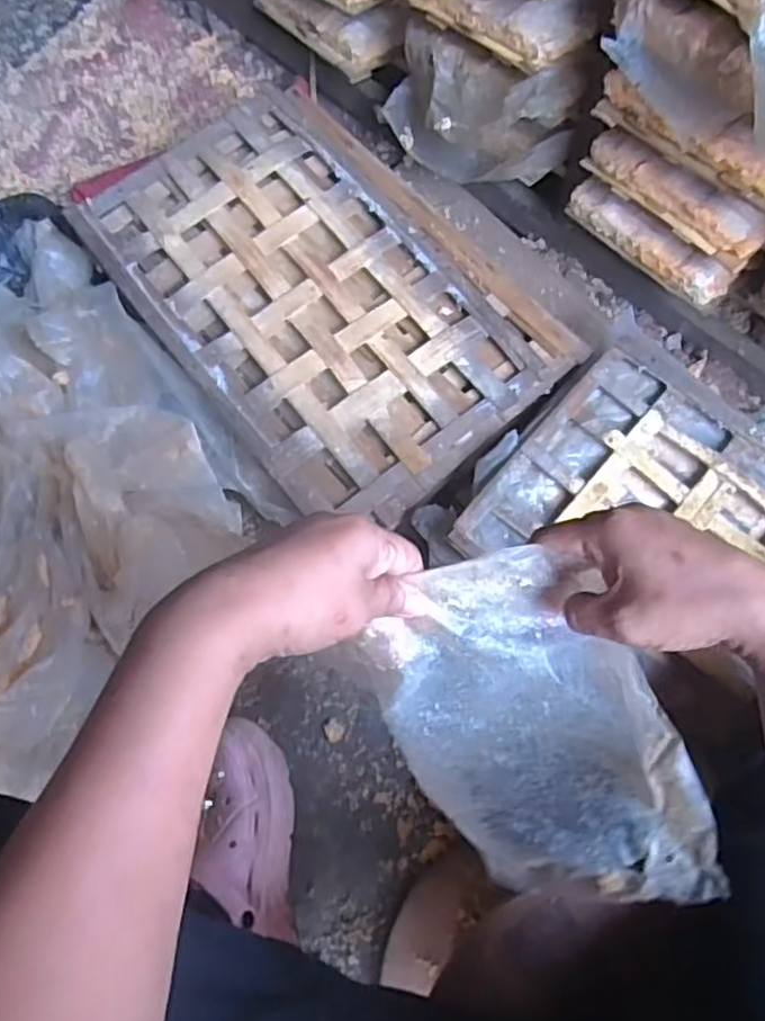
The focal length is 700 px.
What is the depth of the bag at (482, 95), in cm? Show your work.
Edges: (381, 109), (569, 150)
Real span ≈ 24.4 cm
Span in pixels = √((569 − 381)² + (150 − 109)²) = 192 px
Distance = focal length × real span / span in pixels = 700 × 24.4 / 192 = 89.0 cm
